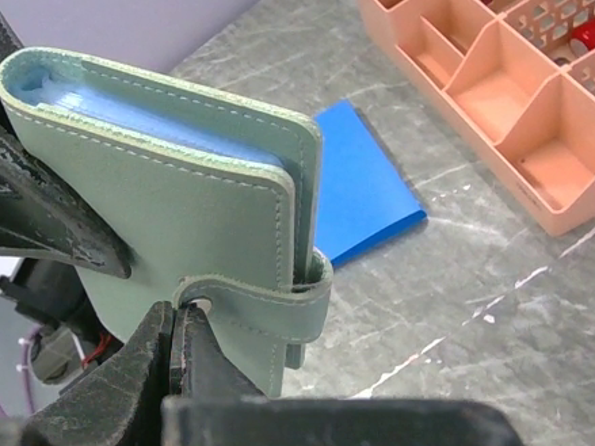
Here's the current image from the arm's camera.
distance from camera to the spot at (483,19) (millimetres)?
~569 mm
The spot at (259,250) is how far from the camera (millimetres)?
~132 mm
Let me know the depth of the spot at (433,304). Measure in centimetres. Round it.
~53 cm
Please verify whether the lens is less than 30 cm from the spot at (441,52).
no
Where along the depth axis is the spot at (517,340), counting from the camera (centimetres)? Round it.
~50 cm
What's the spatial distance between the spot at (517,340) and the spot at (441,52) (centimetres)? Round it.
~29 cm
